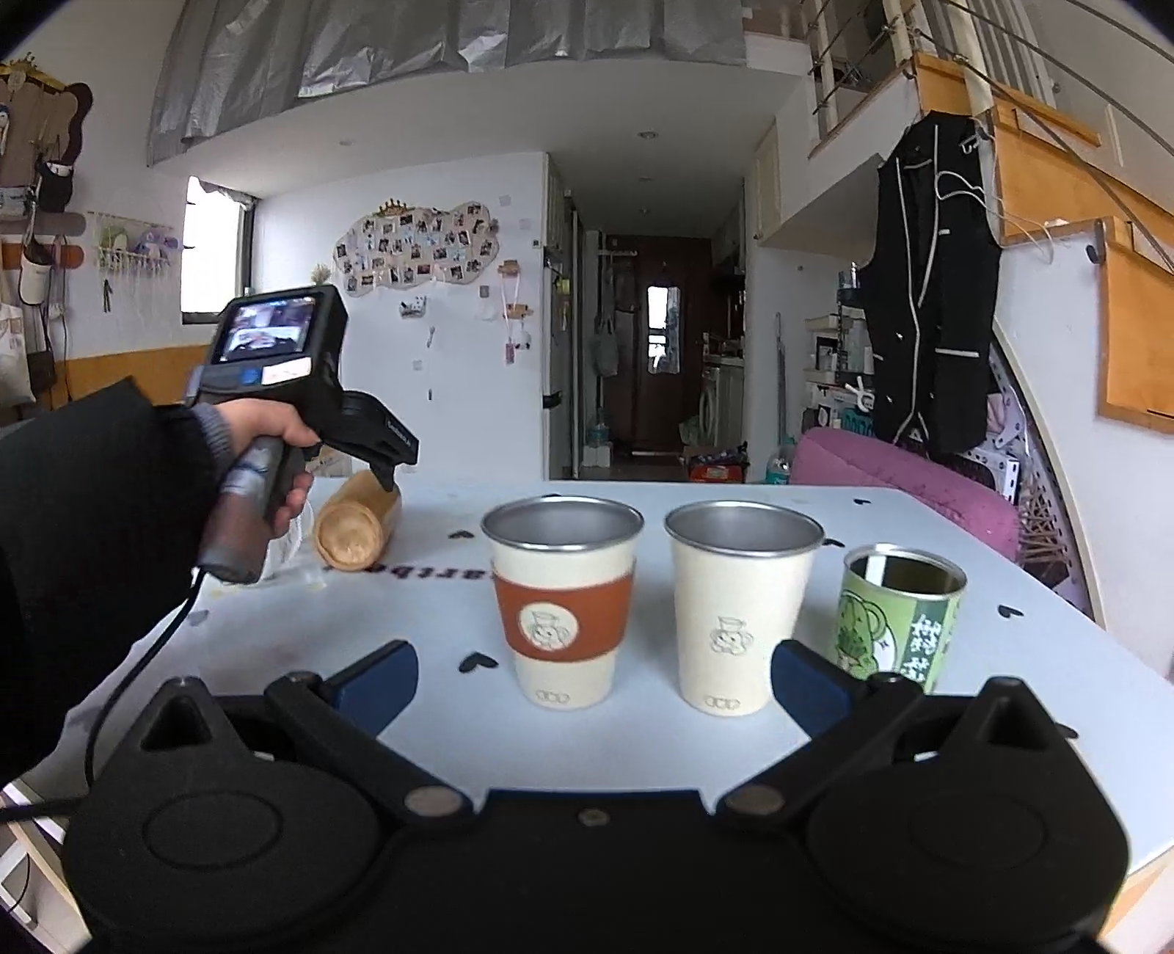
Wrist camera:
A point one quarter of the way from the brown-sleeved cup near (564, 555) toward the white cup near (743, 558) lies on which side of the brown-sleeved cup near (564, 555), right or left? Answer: right
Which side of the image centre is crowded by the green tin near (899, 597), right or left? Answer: right
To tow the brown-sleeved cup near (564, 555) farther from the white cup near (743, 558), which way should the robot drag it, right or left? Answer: left
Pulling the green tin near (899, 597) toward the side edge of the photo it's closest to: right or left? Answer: right
